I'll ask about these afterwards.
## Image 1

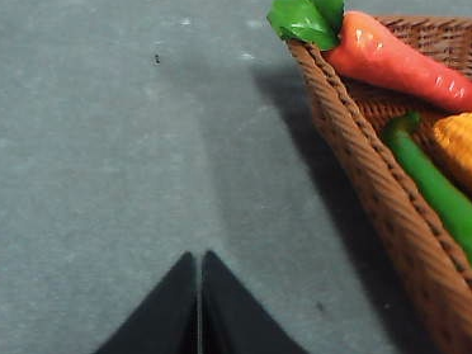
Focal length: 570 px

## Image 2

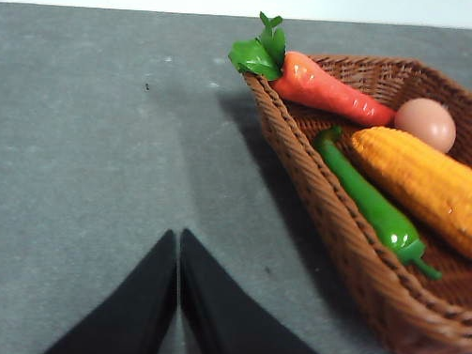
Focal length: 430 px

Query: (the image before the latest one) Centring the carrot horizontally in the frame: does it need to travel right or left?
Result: Left.
